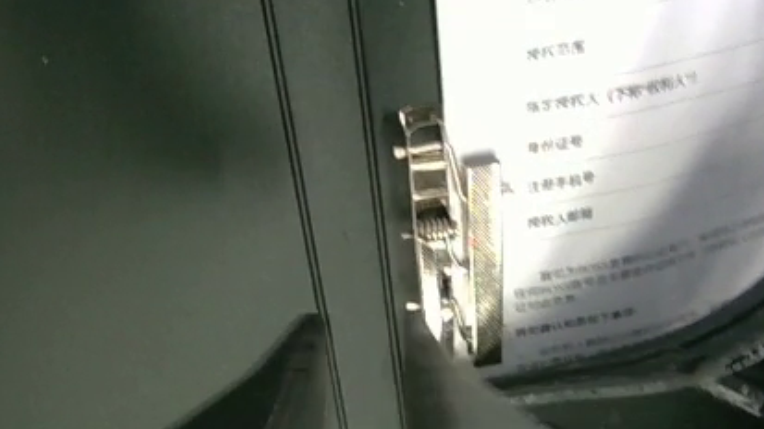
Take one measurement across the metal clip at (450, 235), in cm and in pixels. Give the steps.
True size ≈ 2.5 cm
Edge pixels: (414, 239), (500, 231)
Size in pixels = √((500 − 414)² + (239 − 231)²) = 86 px
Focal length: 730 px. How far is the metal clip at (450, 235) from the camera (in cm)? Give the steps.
Depth = focal length × true size ÷ size in pixels = 730 × 2.5 ÷ 86 = 21.2 cm
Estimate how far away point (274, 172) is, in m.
0.182
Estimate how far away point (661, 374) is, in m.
0.192
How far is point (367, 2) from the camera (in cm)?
16.6
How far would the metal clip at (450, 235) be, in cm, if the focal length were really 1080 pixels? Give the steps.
Depth = focal length × true size ÷ size in pixels = 1080 × 2.5 ÷ 86 = 31.4 cm
